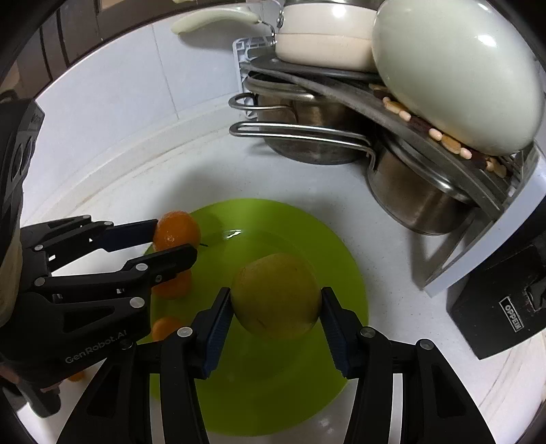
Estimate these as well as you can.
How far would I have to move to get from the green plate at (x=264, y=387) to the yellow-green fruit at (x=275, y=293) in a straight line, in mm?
100 millimetres
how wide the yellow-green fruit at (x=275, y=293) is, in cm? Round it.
4 centimetres
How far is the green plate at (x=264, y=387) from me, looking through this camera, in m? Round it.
0.13 metres
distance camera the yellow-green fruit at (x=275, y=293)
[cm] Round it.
9 centimetres
